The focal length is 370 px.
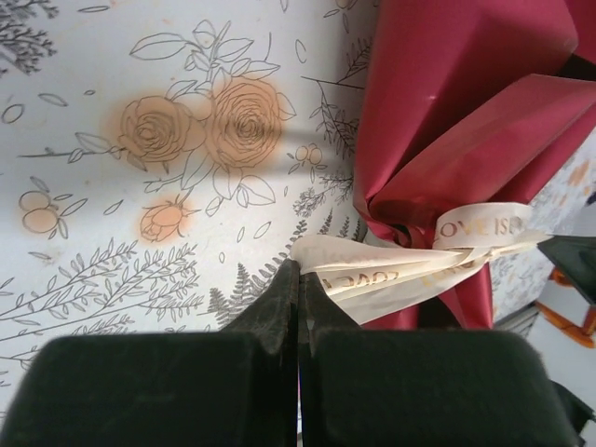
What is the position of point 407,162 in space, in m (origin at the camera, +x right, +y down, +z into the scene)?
(0.055, -0.030, 0.177)

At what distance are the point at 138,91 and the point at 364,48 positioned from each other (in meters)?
0.120

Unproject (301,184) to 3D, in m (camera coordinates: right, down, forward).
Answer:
(0.004, -0.022, 0.203)

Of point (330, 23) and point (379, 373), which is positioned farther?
point (330, 23)

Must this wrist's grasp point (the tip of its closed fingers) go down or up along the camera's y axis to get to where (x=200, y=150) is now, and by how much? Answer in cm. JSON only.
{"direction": "up", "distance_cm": 5.1}

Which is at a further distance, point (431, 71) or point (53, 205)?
point (431, 71)

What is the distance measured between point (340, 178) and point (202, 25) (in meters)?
0.115

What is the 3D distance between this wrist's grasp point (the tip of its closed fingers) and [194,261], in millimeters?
59

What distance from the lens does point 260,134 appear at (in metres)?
0.174

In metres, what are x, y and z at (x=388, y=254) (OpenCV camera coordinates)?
(0.042, 0.014, 0.164)

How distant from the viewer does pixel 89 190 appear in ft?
0.450

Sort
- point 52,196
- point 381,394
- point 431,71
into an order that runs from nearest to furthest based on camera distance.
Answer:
point 381,394, point 52,196, point 431,71

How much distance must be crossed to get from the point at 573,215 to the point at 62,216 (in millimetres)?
760

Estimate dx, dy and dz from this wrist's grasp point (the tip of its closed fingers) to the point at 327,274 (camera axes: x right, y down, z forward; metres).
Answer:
(0.012, 0.002, 0.002)

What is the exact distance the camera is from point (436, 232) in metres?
0.206

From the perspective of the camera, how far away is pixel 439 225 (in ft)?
0.667

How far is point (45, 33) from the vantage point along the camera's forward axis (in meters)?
0.112

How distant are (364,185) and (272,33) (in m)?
0.082

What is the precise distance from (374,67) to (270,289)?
0.113 metres

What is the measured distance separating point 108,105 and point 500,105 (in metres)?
0.162

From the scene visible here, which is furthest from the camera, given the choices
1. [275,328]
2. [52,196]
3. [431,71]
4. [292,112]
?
[292,112]

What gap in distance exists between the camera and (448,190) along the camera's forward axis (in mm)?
189

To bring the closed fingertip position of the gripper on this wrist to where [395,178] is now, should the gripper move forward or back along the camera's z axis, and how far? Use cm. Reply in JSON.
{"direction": "forward", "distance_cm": 2.8}

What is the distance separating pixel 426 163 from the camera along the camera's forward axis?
173mm

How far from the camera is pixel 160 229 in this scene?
16.1 centimetres

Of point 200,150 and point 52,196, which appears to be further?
point 200,150

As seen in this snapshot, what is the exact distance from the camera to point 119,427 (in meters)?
0.029
